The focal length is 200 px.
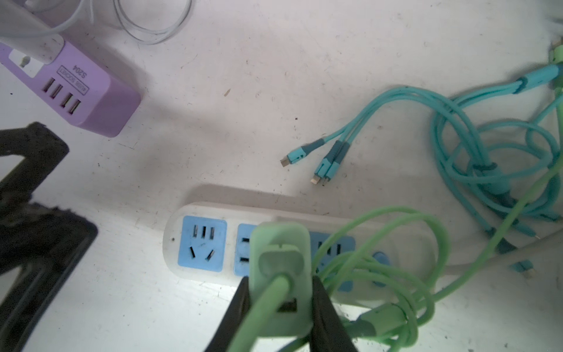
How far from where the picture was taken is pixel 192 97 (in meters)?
0.184

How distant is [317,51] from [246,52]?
0.065 metres

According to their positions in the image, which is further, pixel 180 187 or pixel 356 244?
pixel 180 187

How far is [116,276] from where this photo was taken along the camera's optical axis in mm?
176

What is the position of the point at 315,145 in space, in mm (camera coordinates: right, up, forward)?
(29, 21, 165)

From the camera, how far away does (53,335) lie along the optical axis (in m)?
0.176

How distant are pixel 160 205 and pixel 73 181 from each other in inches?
3.60

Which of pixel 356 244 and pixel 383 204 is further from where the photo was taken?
pixel 383 204

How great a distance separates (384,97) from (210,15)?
0.176 meters

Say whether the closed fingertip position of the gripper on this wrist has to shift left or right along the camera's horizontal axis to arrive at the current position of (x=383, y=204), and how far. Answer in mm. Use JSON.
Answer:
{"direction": "right", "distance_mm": 86}

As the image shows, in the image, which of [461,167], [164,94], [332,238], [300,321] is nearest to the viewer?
[300,321]

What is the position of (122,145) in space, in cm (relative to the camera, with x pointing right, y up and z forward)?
(-14.9, 2.4, 18.6)

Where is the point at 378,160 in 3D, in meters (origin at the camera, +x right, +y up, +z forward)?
(0.082, 0.010, 0.166)

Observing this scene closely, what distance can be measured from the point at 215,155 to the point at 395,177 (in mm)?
155

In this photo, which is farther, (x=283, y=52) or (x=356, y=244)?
(x=283, y=52)

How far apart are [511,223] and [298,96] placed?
7.47 inches

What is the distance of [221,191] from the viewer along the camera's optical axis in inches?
6.86

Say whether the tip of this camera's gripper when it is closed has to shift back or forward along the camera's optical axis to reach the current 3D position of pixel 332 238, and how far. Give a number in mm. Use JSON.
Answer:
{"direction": "forward", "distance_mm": 31}

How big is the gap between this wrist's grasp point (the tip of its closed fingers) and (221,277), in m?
0.065

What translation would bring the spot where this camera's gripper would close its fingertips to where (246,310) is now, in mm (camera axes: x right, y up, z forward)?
(-11, 4, -23)

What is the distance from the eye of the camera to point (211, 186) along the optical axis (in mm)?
176

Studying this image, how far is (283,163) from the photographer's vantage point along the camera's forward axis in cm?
16.8

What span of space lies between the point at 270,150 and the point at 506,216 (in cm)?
18.7

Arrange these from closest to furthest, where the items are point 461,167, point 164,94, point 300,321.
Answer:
1. point 300,321
2. point 461,167
3. point 164,94

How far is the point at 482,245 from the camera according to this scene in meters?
0.154

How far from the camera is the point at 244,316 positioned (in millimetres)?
67

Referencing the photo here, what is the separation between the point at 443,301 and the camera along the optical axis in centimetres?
15.3
